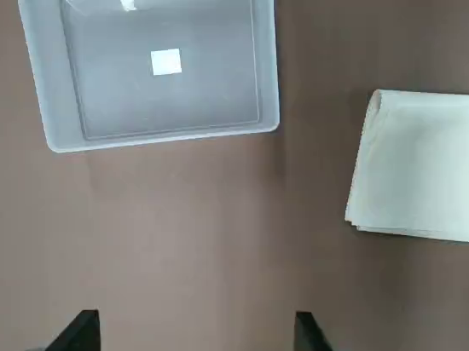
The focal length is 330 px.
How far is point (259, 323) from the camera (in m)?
0.620
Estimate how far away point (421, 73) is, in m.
0.527
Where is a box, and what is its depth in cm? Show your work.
Position in the image: (157, 137)
Edges: (33, 77), (277, 63)
Span in pixels = sqrt((277 - 33)**2 + (77 - 63)**2) = 244 px
True span ~ 33.1 cm
Distance = focal length * true span / span in pixels = 330 * 33.1 / 244 = 44.8 cm
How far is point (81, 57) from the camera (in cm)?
53.0
